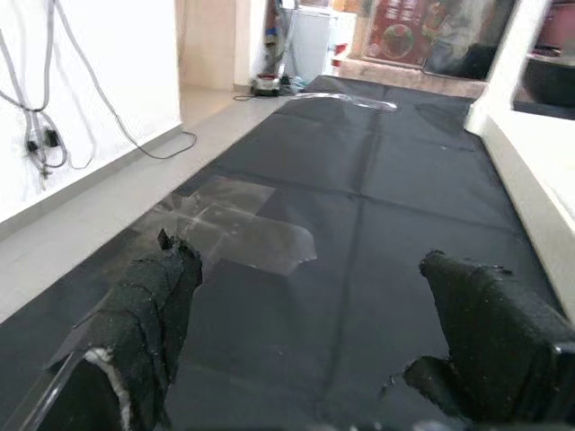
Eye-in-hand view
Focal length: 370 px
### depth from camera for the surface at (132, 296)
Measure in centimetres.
6.9 cm

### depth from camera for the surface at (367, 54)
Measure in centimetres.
111.9 cm

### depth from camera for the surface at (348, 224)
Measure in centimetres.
27.8 cm

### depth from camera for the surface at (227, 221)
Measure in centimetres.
26.5 cm

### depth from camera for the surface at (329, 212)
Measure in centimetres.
29.2 cm

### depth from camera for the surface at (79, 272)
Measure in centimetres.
21.1 cm

